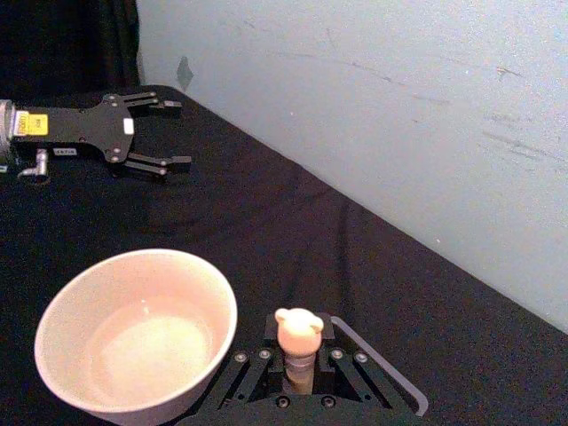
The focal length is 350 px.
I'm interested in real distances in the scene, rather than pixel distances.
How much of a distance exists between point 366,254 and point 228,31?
45.5 centimetres

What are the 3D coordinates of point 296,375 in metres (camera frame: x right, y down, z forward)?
(0.006, 0.067, 0.143)

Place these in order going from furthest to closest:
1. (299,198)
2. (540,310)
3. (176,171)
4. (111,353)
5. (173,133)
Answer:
(173,133) → (299,198) → (540,310) → (176,171) → (111,353)

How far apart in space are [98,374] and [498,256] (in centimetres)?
41.3

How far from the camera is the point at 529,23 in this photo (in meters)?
0.306

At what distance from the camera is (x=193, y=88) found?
75.3cm

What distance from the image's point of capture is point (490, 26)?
0.327 metres

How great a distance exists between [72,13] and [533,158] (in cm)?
93.3

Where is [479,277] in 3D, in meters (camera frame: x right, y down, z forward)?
(0.239, 0.077, 0.419)

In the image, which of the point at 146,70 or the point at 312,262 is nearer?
the point at 312,262

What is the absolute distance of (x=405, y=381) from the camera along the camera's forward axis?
0.559 feet

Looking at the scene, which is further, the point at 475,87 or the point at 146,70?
the point at 146,70

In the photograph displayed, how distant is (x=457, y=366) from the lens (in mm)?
316

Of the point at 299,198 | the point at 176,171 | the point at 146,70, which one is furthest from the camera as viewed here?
the point at 146,70

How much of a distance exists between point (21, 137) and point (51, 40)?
2.143 feet

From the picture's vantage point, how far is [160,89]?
801 millimetres

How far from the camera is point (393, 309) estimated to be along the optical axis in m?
0.361

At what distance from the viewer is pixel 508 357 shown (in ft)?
1.078

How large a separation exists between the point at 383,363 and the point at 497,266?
0.295m

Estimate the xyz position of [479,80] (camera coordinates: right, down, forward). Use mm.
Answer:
(199, -134, 349)

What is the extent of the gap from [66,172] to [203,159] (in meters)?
0.197

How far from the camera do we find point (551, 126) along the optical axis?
1.046 feet

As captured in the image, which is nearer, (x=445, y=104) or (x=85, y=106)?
(x=445, y=104)
